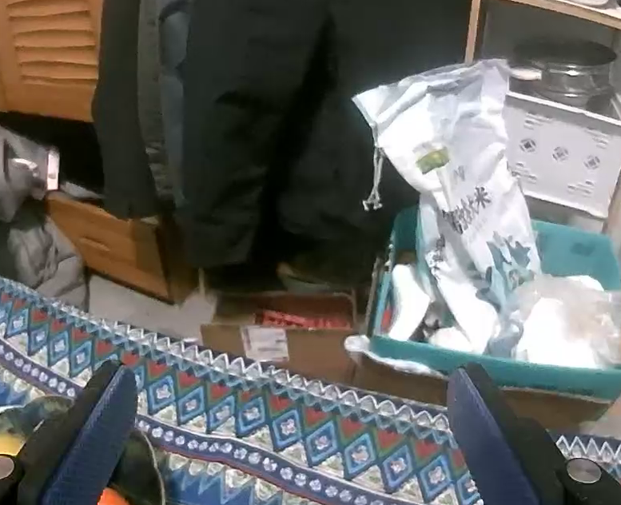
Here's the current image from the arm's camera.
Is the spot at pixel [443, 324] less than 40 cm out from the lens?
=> No
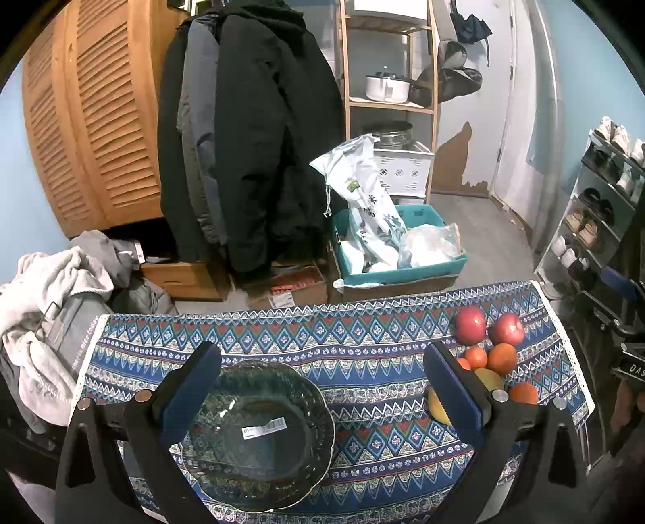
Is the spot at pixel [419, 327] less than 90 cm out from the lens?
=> Yes
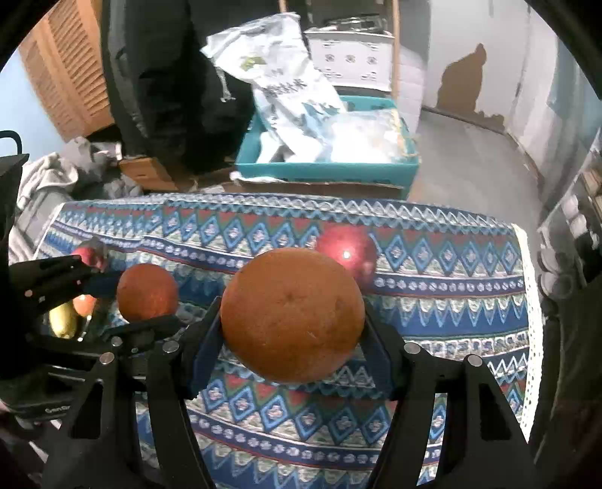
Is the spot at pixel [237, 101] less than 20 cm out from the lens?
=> No
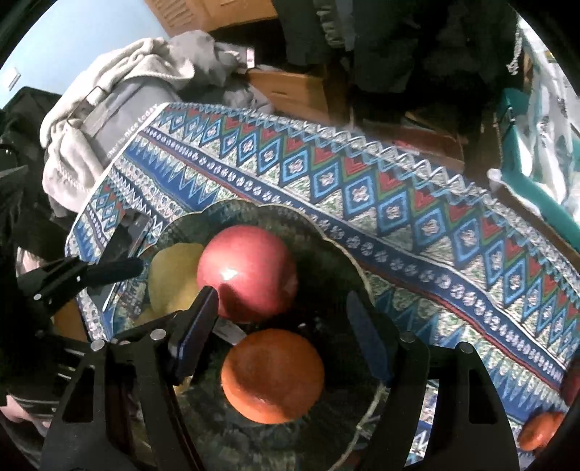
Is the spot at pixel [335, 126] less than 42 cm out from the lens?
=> No
